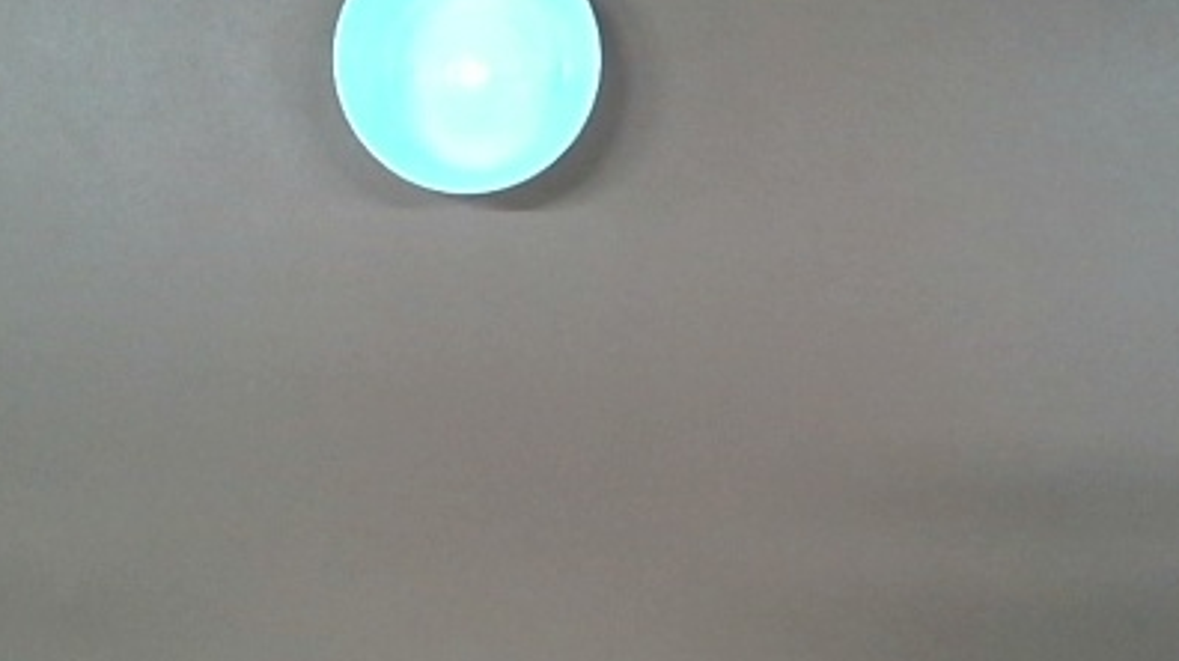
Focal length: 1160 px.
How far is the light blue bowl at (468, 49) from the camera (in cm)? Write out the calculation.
Real size ≈ 12.3 cm
Opposite edges: (334, 58), (599, 58)
Size in pixels = 599 - 334 = 265 px
Distance = focal length * real size / size in pixels = 1160 * 12.3 / 265 = 53.8 cm
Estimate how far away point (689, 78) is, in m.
0.556
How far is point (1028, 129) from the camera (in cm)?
55.3
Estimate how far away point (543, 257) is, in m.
0.564
